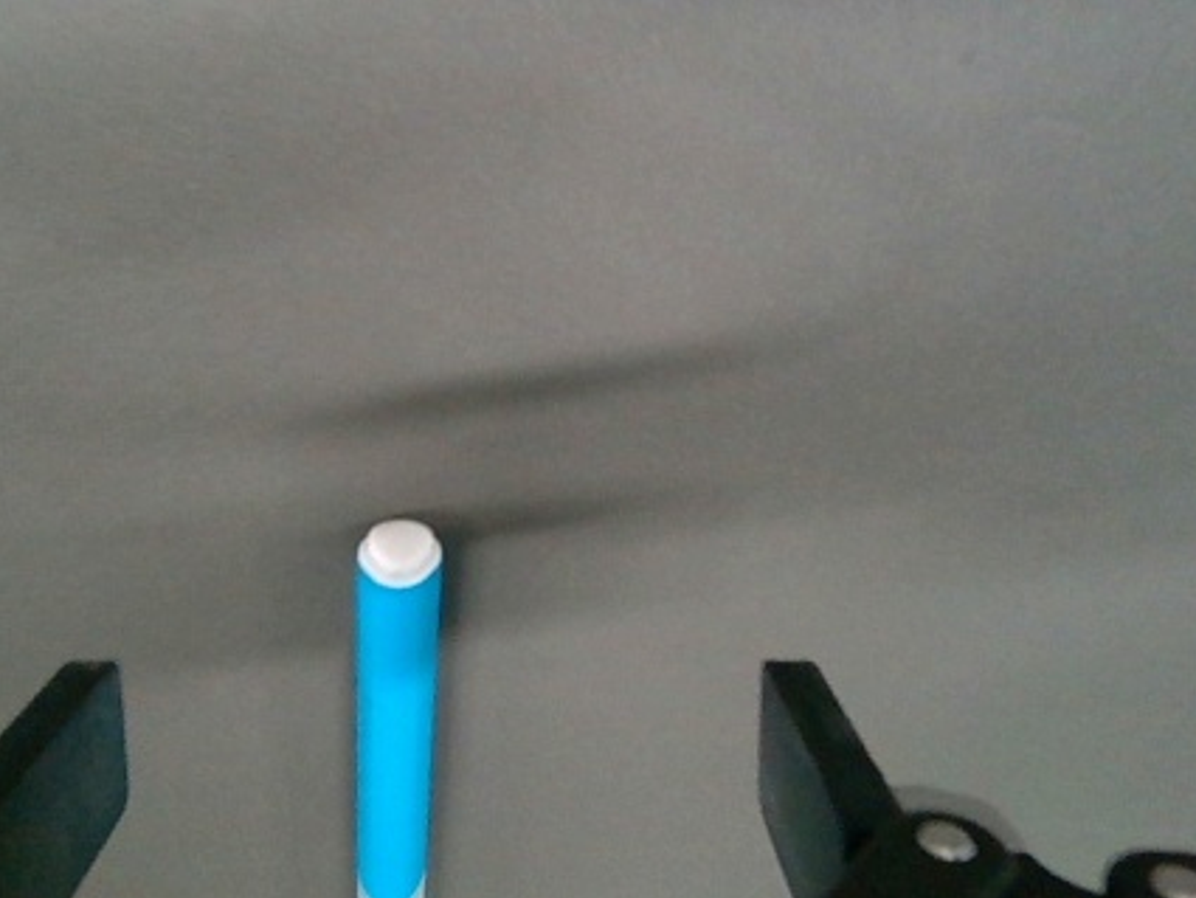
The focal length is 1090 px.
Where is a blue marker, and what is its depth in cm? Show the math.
Location: (401, 553)
Edges: (358, 753), (432, 755)
Size in pixels = sqrt((432 - 358)**2 + (755 - 753)**2) = 74 px
Actual size ~ 1.4 cm
Distance from the camera = focal length * actual size / size in pixels = 1090 * 1.4 / 74 = 20.6 cm
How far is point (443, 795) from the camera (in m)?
0.239
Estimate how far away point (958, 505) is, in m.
0.207
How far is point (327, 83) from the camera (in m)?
0.166
